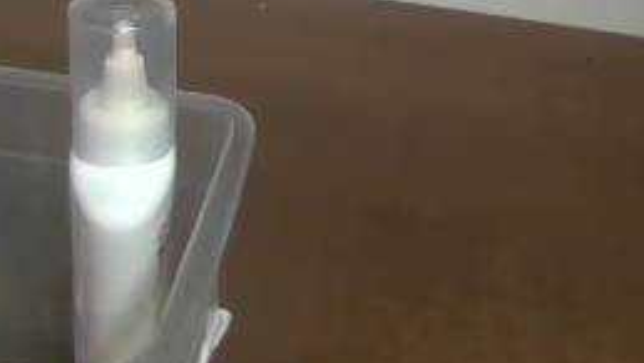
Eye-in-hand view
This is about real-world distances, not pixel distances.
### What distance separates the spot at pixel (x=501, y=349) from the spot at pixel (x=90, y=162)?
18.9 cm

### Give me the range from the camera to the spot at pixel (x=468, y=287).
36.8 cm

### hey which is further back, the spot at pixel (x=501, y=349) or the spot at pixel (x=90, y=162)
the spot at pixel (x=501, y=349)

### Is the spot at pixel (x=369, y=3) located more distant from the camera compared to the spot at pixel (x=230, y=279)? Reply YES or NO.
YES

